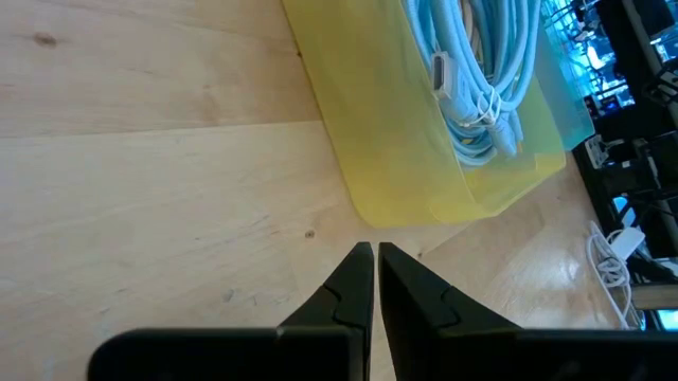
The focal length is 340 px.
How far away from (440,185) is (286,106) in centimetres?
7.9

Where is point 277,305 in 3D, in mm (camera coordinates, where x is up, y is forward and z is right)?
(-43, 132, -25)

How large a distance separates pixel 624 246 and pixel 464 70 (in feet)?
1.705

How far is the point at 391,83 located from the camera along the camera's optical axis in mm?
147

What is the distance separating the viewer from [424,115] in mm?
140

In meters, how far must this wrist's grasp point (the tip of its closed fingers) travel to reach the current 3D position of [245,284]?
0.050

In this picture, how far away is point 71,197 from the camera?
9.7 centimetres

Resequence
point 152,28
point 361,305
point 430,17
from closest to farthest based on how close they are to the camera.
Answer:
point 361,305
point 152,28
point 430,17

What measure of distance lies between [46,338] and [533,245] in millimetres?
359

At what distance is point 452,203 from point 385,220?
0.040 metres

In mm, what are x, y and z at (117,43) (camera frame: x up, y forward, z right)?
(52, 117, -77)

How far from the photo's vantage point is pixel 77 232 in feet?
0.314

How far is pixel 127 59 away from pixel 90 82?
0.016 m

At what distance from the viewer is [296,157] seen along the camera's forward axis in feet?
0.517

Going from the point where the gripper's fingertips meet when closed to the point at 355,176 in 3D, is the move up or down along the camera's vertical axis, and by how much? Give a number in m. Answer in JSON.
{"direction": "up", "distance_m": 0.028}

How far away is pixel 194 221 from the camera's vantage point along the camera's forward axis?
4.67 inches

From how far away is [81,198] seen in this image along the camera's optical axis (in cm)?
9.8

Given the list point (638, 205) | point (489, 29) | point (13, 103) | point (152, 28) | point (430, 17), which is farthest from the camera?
point (638, 205)

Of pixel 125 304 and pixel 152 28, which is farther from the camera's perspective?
pixel 152 28

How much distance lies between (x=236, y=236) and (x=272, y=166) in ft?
0.116

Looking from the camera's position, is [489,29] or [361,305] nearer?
[361,305]

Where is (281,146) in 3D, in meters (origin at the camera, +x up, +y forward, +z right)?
(0.021, 0.154, -0.027)

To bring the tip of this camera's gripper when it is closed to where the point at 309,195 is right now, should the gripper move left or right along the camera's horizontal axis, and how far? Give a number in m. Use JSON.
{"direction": "left", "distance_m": 0.025}

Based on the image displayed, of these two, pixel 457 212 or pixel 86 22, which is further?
pixel 457 212

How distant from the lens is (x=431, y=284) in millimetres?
76

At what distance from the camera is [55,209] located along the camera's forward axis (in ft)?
0.308

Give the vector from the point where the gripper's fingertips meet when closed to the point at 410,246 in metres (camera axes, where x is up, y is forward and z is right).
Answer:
(-0.011, 0.089, 0.030)
